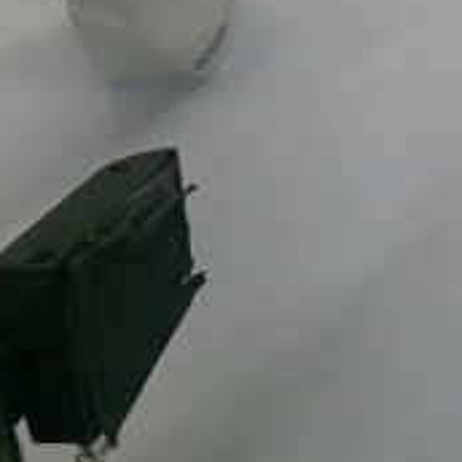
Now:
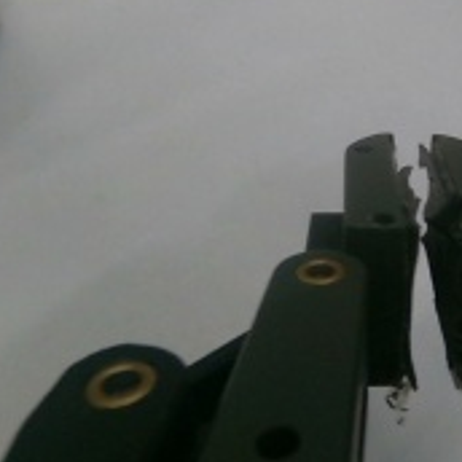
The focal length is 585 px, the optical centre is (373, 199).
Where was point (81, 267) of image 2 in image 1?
[323, 169]
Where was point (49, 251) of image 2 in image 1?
[297, 156]
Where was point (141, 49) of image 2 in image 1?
[340, 8]
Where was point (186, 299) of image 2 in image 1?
[403, 196]
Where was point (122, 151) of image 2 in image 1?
[338, 86]
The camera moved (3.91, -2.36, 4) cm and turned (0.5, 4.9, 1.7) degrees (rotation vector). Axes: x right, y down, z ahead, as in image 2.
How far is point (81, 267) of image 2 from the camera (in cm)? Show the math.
In image 1: (323, 169)
Lens distortion: small
With the camera's turn undone = (323, 169) rotated by (-0.5, -4.9, -1.7) degrees = (271, 176)
Shift in x = 271 - 81 = 190 px
Pixels from centre = 271 - 373 = -102 px
Depth = (focal length * move right - pixels from centre * move ahead) / shift = (585 * 3.91 - (-102) * 4) / 190 = (2287.35 - (-408)) / 190 = 2695.35 / 190 = 14.2 cm
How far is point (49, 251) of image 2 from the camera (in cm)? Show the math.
In image 1: (297, 156)
Lens distortion: small
With the camera's turn undone = (297, 156) rotated by (-0.5, -4.9, -1.7) degrees = (244, 164)
Shift in x = 244 - 49 = 195 px
Pixels from centre = 244 - 373 = -129 px
Depth = (focal length * move right - pixels from centre * move ahead) / shift = (585 * 3.91 - (-129) * 4) / 195 = (2287.35 - (-516)) / 195 = 2803.35 / 195 = 14.4 cm
